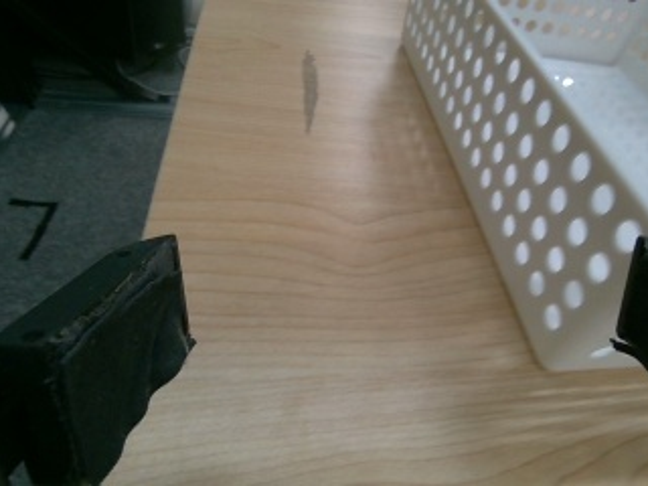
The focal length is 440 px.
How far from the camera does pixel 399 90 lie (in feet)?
0.944

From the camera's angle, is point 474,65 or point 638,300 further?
point 474,65

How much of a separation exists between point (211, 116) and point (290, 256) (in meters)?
0.104

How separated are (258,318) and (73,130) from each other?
1226 millimetres

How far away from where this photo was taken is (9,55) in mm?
1136

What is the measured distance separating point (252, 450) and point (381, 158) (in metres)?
0.159

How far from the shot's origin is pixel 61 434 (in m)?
0.060

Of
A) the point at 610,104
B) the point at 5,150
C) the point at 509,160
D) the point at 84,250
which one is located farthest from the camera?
the point at 5,150

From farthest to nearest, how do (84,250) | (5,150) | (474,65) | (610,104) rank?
(5,150), (84,250), (610,104), (474,65)

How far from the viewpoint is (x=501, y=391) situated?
0.160 meters

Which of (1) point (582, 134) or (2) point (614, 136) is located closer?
(1) point (582, 134)

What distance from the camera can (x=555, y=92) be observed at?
14.6 cm

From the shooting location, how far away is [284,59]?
0.962ft

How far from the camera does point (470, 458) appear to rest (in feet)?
0.470

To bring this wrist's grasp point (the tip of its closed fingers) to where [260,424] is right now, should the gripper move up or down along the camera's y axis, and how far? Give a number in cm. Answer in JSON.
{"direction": "down", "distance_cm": 5.1}

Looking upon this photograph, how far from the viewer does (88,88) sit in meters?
1.289

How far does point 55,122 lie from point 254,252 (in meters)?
1.245

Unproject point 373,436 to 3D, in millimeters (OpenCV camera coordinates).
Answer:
(17, 64, 145)

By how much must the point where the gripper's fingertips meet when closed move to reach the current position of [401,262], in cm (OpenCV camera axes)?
(1.7, 0.1, 8.2)

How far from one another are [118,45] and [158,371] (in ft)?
4.587

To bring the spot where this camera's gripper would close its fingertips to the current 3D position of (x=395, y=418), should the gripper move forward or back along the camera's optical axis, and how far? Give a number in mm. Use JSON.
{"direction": "forward", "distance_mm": 37}

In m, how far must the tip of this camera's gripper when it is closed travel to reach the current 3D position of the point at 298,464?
0.071

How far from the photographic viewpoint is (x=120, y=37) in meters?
1.232

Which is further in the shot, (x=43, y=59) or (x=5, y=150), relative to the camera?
(x=43, y=59)

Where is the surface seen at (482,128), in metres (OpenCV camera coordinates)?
(0.076, -0.054, 0.203)

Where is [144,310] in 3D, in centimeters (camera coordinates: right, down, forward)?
(-3.0, 1.1, 7.7)

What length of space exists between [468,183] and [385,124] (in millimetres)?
67
